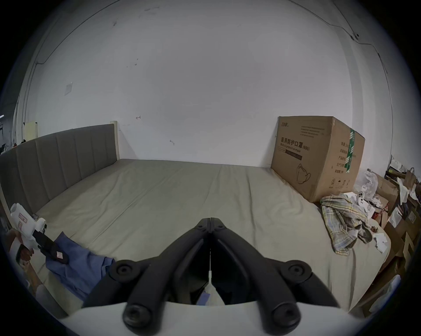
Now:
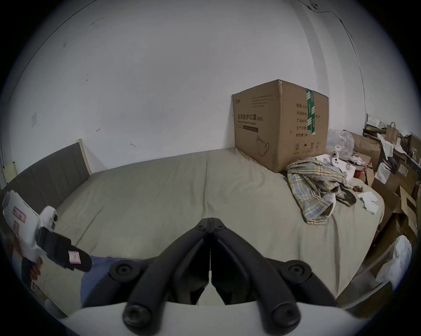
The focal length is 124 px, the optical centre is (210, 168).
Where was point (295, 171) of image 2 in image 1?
[330, 205]
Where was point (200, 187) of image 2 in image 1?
[246, 203]
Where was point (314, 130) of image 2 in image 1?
[348, 168]
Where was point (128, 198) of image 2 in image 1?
[167, 198]
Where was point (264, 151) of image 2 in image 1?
[304, 180]
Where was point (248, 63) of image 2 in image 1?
[297, 88]
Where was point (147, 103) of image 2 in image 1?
[196, 104]
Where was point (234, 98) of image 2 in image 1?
[280, 120]
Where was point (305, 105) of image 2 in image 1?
[347, 144]
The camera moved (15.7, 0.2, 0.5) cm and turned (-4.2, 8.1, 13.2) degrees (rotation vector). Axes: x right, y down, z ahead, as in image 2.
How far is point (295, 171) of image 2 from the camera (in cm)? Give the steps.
In image 1: (330, 205)
Lens distortion: too large to triangulate
Estimated depth ≈ 50.2 cm
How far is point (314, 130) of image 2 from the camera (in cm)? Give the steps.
In image 1: (348, 168)
Lens distortion: too large to triangulate
Estimated depth ≈ 58.0 cm
